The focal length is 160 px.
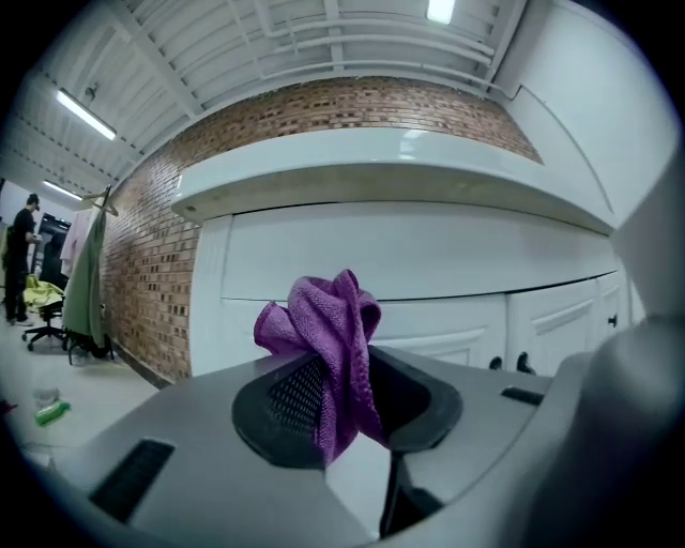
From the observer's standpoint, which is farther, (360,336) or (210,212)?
(210,212)

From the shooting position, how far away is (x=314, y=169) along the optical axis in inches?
4.20

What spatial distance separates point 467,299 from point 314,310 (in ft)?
0.436

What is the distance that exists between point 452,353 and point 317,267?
0.146 m

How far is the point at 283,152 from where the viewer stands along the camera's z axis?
0.356 feet

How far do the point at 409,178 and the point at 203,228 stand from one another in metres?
0.222

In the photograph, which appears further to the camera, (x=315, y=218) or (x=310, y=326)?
(x=315, y=218)

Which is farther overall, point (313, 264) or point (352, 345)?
point (313, 264)

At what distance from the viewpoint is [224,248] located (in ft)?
0.484

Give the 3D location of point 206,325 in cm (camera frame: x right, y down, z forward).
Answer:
(-14.4, 5.8, 13.4)

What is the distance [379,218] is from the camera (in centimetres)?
14.1

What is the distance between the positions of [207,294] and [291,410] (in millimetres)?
147

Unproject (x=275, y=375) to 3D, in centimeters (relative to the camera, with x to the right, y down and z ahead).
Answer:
(-3.1, 4.8, 6.3)

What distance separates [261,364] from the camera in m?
0.072

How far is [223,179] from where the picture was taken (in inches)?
4.28

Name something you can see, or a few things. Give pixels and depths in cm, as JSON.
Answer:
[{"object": "cloth", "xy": [326, 337], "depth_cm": 9.4}]

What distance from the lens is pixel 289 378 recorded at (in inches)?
2.65

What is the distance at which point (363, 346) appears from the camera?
93 millimetres
